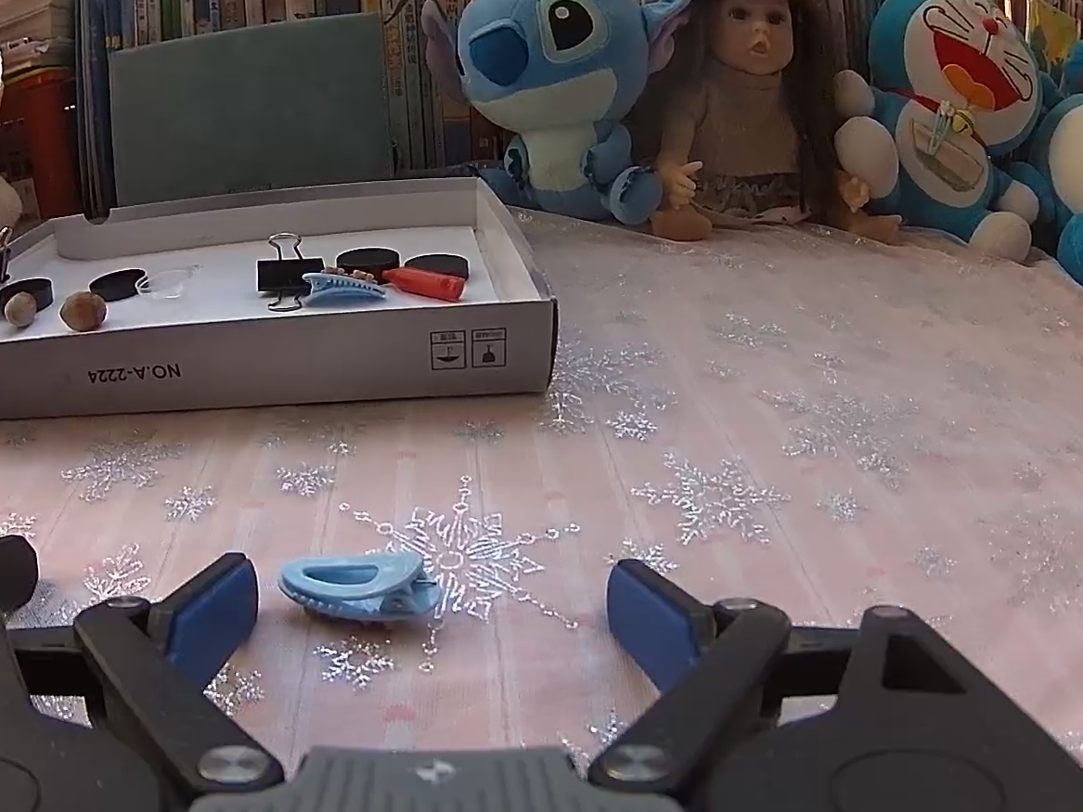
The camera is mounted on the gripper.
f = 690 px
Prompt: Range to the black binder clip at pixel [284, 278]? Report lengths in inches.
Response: 13.1

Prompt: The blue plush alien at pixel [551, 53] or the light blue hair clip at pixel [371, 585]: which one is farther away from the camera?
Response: blue plush alien

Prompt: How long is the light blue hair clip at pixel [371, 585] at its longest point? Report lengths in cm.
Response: 3.6

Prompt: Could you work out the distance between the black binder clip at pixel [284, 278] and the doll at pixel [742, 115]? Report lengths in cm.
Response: 34.6

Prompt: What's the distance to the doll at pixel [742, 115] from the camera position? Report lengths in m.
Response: 0.437

